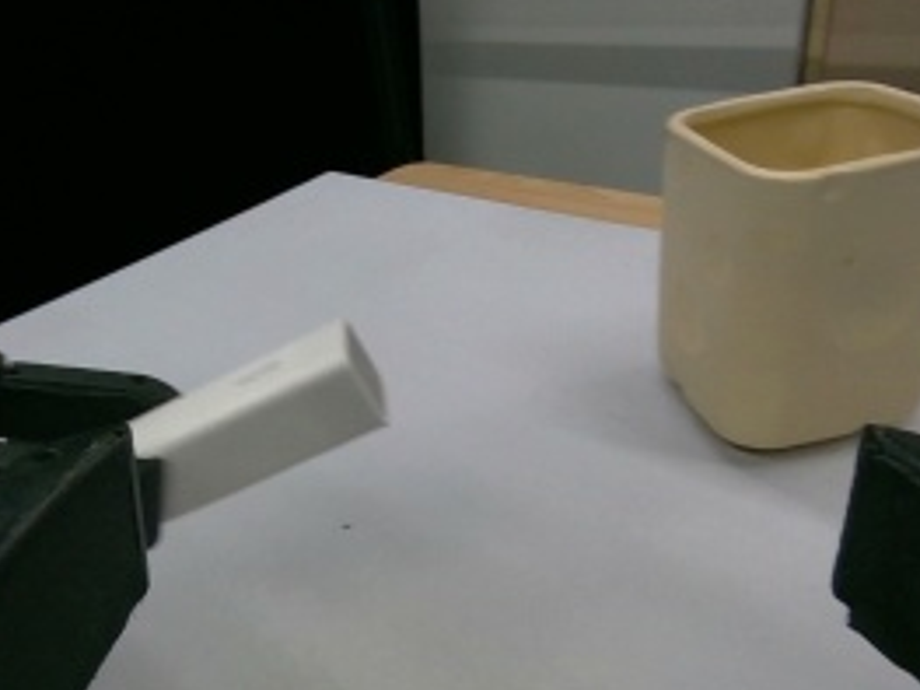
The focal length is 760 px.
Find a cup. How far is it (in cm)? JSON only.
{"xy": [830, 173], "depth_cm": 21.3}
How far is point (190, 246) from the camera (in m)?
0.548
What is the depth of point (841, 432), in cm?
26.9
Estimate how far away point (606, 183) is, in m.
1.611
